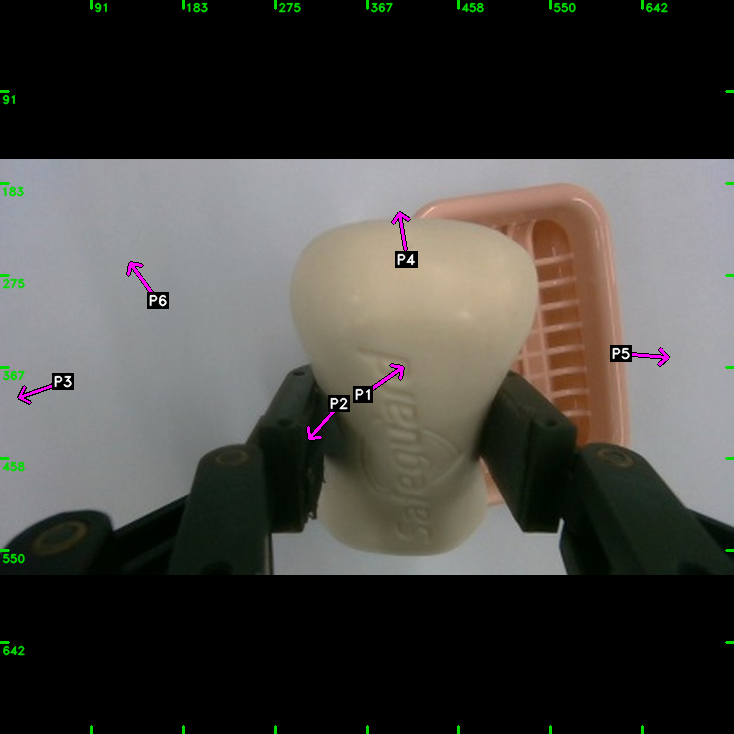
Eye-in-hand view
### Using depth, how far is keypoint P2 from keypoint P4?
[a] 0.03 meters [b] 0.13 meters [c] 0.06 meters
b

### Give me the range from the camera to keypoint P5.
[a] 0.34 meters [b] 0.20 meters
b

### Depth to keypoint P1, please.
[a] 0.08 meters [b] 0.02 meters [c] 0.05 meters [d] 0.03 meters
a

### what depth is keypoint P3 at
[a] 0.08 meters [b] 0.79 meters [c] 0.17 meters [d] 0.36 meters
c

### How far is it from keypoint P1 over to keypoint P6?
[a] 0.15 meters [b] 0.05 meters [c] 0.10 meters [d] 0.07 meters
a

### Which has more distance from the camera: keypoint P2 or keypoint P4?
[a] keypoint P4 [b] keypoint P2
a

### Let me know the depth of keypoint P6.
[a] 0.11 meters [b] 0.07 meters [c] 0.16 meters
c

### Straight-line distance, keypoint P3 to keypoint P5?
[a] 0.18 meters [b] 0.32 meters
b

